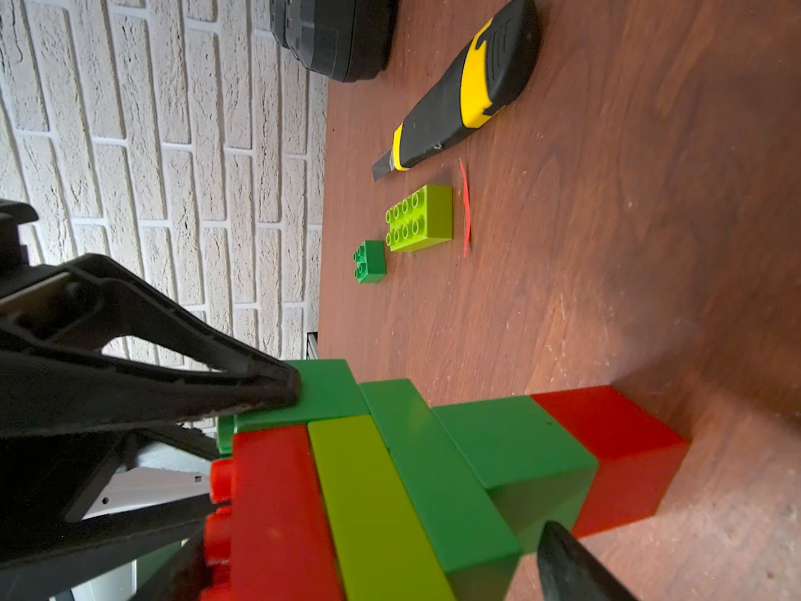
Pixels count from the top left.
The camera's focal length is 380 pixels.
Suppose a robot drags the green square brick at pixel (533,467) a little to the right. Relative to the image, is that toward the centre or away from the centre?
away from the centre
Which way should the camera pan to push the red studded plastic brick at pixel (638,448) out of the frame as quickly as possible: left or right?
left
